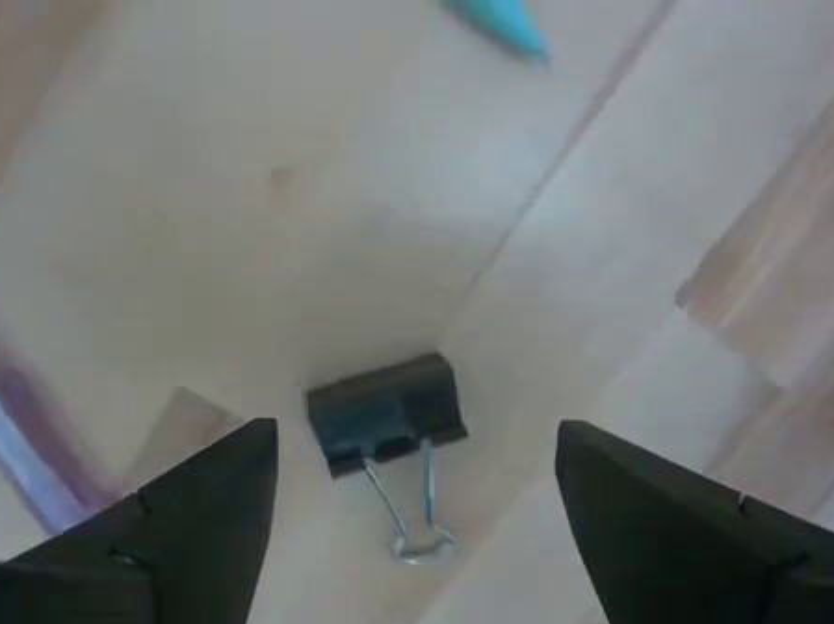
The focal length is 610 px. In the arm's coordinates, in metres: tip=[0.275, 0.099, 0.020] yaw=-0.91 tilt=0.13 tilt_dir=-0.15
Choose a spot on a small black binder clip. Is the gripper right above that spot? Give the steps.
Small black binder clip: at (385, 416)
Where the gripper would land: (398, 388)
Gap right in the picture ≈ -0.004 m
Gap up in the picture ≈ -0.006 m
Picture right, in the arm's axes = (cos(yaw), sin(yaw)) = (cos(-0.91), sin(-0.91)) = (0.614, -0.790)
Picture up, in the arm's axes = (-sin(yaw), cos(yaw)) = (0.790, 0.614)
Move = gap right × picture right + gap up × picture up = -0.004 × (0.614, -0.790) + (-0.006) × (0.790, 0.614) = (-0.007, -0.001) m
Target = tip + move = (0.275, 0.099) + (-0.007, -0.001) = (0.268, 0.098) m
Length of the move = √((-0.007)² + (-0.001)²) = 0.007 m
Lined up (within 0.02 m)? 0.007 < 0.02, so yes
